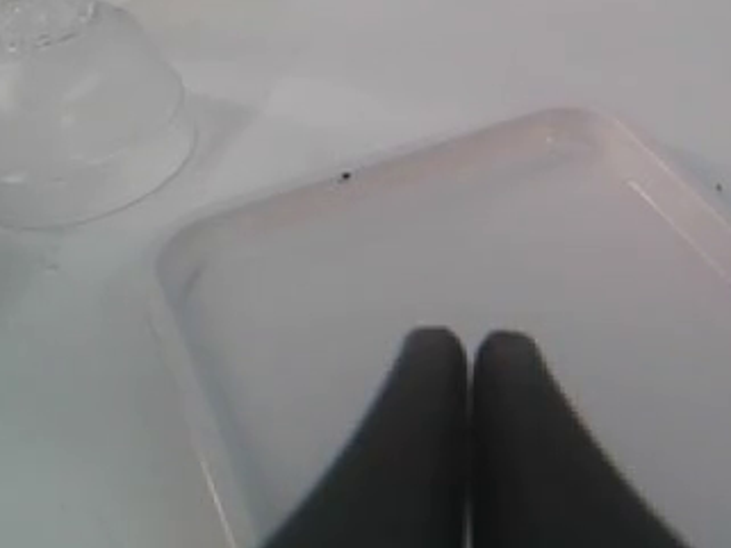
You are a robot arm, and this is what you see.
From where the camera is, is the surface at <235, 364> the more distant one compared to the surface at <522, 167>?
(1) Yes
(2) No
(2)
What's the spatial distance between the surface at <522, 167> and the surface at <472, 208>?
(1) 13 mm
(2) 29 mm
(2)
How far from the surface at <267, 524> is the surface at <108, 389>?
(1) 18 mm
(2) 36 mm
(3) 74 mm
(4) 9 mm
(3)
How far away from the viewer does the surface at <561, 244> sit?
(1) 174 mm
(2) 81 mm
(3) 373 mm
(3)
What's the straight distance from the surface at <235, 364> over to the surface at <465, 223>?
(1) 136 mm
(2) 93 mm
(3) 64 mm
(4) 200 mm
(2)
